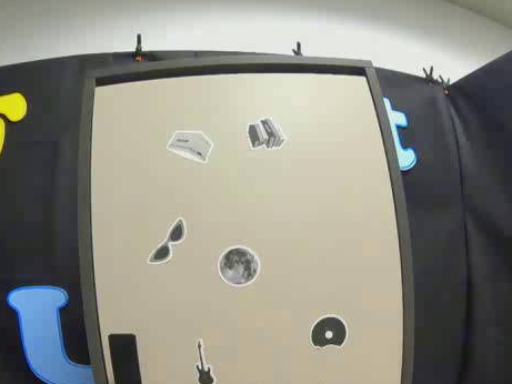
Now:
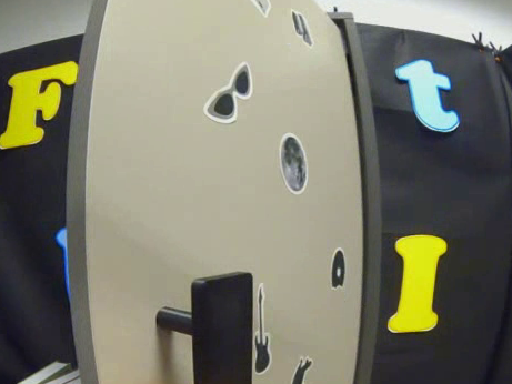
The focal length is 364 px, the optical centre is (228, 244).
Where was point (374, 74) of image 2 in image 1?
hidden
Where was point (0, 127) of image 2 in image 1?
out of view
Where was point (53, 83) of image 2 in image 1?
out of view
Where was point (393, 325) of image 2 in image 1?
hidden
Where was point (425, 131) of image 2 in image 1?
hidden
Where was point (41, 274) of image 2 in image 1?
out of view
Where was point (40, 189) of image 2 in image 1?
out of view
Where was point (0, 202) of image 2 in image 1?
out of view
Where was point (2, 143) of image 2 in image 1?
out of view
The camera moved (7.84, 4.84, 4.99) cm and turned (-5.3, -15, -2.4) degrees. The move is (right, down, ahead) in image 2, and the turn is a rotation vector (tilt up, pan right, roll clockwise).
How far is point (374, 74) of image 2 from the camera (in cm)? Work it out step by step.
Match in image 1: hidden, so can't triangulate
Depth ≈ 86.4 cm
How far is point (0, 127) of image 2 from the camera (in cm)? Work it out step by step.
Match in image 1: out of view, so can't triangulate
Depth ≈ 85.8 cm
